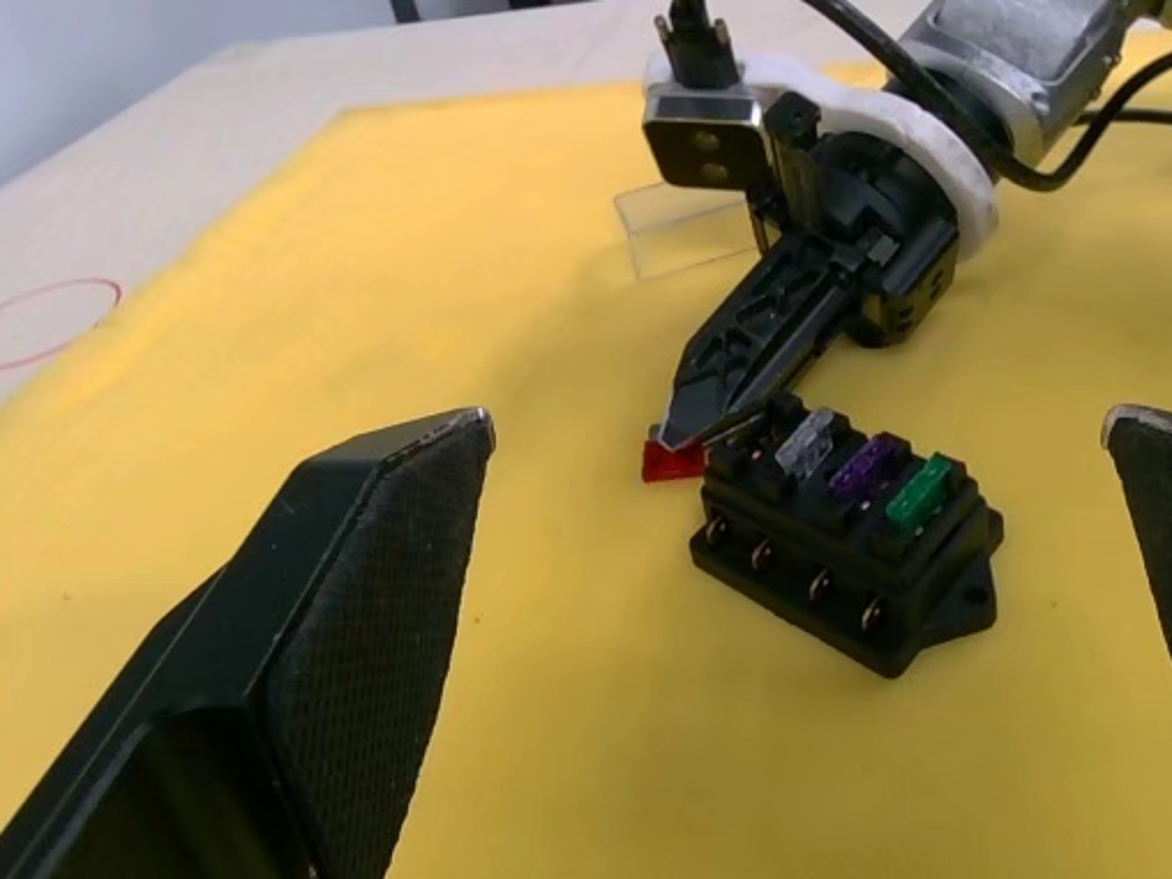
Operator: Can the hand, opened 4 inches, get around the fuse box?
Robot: Yes
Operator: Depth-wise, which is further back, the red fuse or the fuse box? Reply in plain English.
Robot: That's the red fuse.
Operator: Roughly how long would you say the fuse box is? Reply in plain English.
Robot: I'd guess 2.8 inches.
